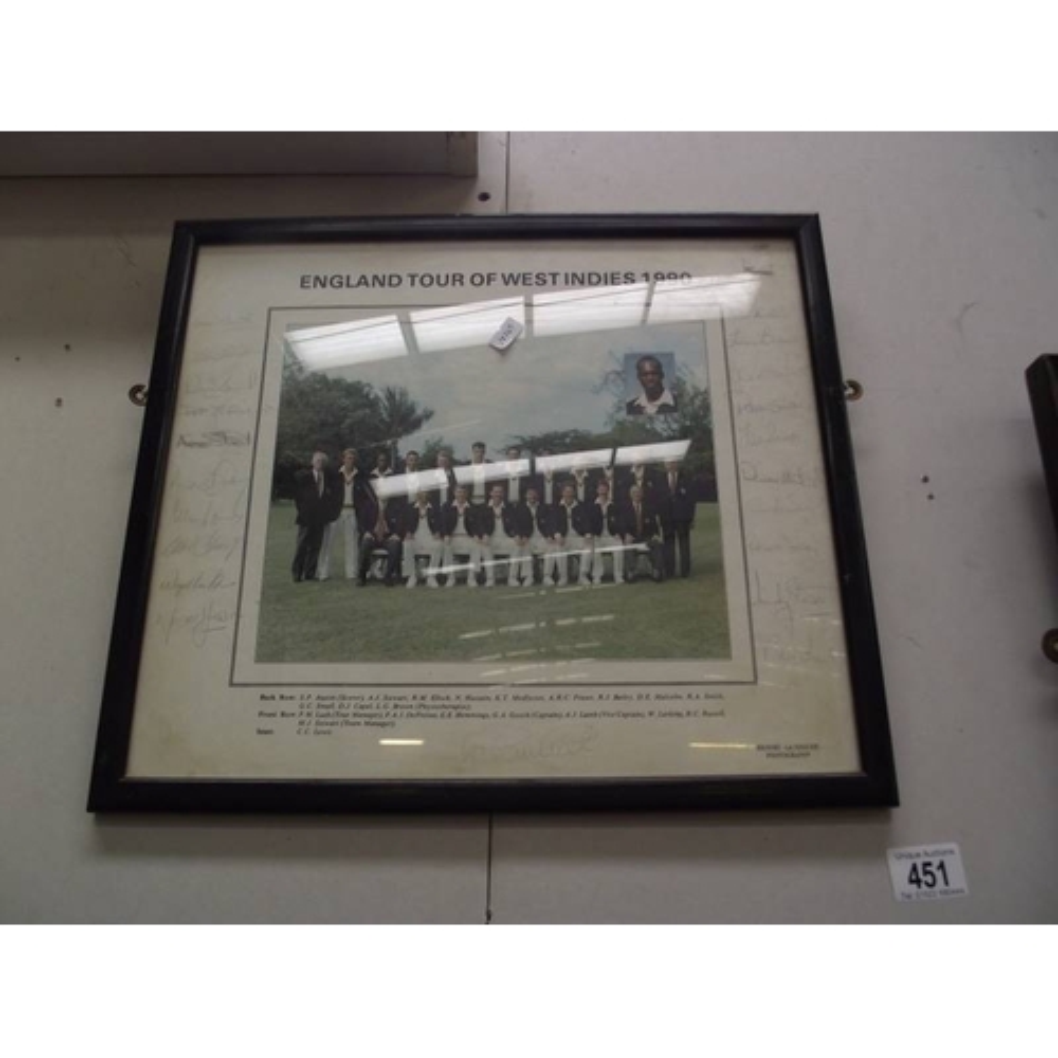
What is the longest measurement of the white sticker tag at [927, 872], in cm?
around 5.0 cm
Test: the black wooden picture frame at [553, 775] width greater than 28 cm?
yes
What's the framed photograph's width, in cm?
around 52.8 cm
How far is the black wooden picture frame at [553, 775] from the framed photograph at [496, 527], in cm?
around 17.9 cm
